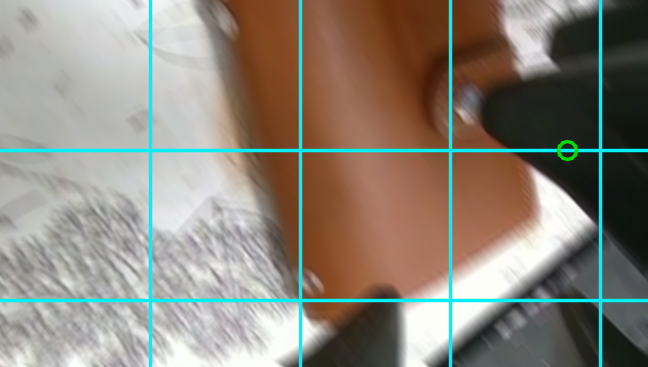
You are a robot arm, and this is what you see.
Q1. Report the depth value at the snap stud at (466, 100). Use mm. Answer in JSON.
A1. {"result_mm": 201}

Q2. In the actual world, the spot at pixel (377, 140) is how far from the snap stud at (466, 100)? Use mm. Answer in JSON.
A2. {"result_mm": 28}

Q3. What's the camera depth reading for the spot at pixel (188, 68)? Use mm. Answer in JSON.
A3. {"result_mm": 189}

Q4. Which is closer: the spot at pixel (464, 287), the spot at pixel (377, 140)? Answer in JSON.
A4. {"result": "spot at pixel (377, 140)"}

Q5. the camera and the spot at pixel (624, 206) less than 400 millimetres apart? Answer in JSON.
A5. {"result": true}

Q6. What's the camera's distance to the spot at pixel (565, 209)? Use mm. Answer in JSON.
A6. {"result_mm": 279}

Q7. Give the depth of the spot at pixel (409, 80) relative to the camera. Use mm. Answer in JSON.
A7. {"result_mm": 193}

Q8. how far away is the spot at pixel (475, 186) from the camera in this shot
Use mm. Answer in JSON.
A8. {"result_mm": 217}

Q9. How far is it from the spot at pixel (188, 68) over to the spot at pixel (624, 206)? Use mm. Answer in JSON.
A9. {"result_mm": 108}

